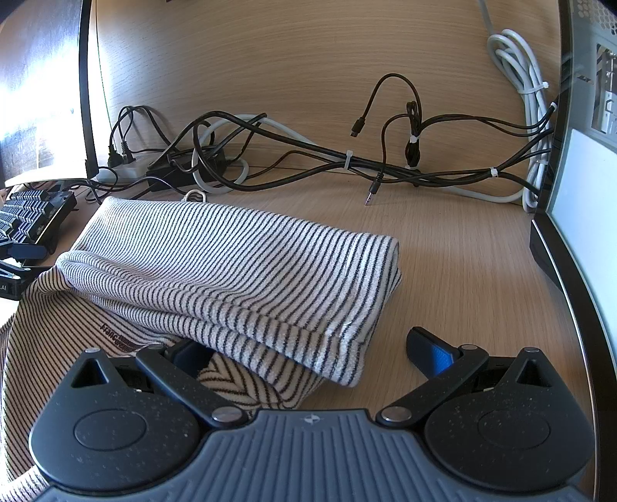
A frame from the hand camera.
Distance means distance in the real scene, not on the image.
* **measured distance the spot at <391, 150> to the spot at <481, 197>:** 11.8 centimeters
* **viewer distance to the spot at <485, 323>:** 14.8 centimeters
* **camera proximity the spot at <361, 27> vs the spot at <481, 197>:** the spot at <361, 27>
